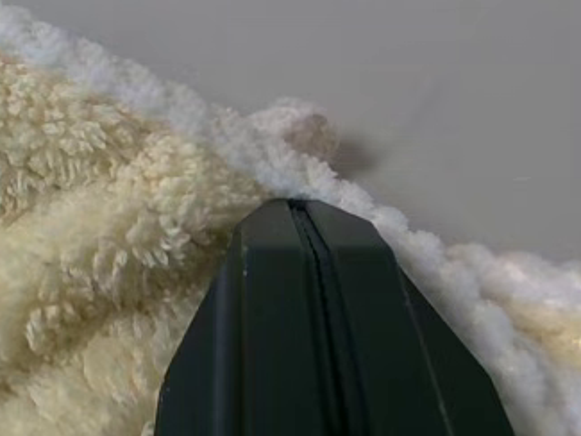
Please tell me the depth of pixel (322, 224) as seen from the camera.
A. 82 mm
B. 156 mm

A

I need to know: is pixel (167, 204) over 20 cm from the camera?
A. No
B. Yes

A

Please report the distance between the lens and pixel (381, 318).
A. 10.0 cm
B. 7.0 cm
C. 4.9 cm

B

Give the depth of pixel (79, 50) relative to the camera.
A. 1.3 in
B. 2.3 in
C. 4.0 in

C

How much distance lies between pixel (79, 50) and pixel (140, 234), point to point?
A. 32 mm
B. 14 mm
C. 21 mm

A

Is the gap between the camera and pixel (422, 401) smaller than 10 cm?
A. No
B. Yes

B

